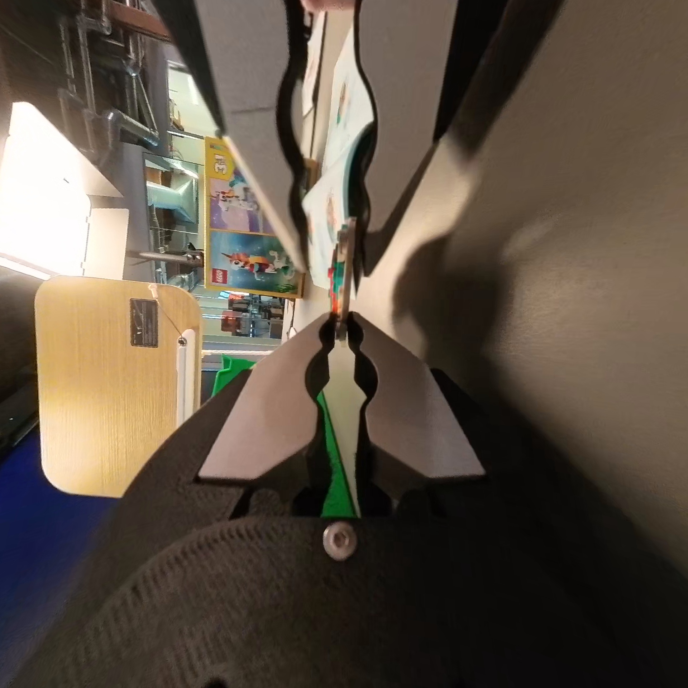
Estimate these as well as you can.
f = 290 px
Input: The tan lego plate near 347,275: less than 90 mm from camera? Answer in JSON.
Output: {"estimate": false}
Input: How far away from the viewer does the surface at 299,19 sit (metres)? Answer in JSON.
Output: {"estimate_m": 0.082}
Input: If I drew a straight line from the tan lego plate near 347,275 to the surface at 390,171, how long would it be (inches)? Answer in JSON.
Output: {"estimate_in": 1.6}
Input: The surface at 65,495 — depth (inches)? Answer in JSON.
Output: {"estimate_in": 46.5}
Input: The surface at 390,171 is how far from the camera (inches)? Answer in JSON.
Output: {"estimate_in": 4.0}
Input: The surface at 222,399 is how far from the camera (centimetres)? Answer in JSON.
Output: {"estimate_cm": 8.4}
